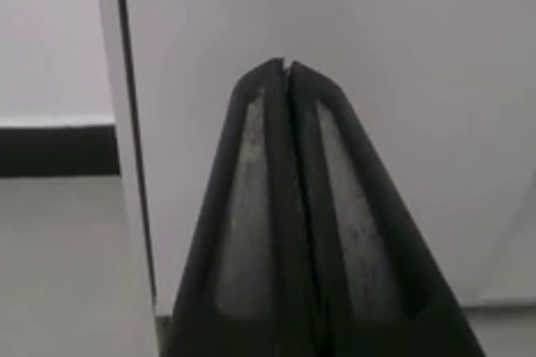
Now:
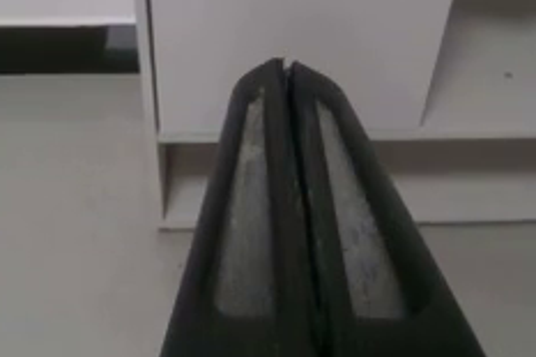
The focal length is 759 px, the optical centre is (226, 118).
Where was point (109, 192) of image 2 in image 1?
[94, 342]
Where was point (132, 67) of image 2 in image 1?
[123, 171]
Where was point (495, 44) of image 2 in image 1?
out of view
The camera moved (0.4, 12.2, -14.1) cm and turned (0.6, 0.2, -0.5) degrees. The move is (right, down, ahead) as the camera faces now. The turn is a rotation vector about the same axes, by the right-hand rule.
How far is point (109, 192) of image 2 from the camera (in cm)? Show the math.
In image 1: (94, 342)
Lens distortion: small
Without the rotation = (94, 342) rotated by (-0.6, -0.2, 0.5) degrees = (89, 350)
Disparity in y = 350 - 192 = 158 px
Pixels from centre = 350 - 118 = 232 px
Depth = (focal length · move down - pixels from centre · move ahead) / disparity = (759 · 12.2 - 232 · (-14.1)) / 158 = (9259.8 - (-3271.2)) / 158 = 12531 / 158 = 79.3 cm
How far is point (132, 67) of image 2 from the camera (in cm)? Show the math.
In image 1: (123, 171)
Lens distortion: small
Without the rotation = (123, 171) rotated by (-0.6, -0.2, 0.5) degrees = (120, 178)
Disparity in y = 178 - 67 = 111 px
Pixels from centre = 178 - 118 = 60 px
Depth = (focal length · move down - pixels from centre · move ahead) / disparity = (759 · 12.2 - 60 · (-14.1)) / 111 = (9259.8 - (-846)) / 111 = 10105.8 / 111 = 91.0 cm
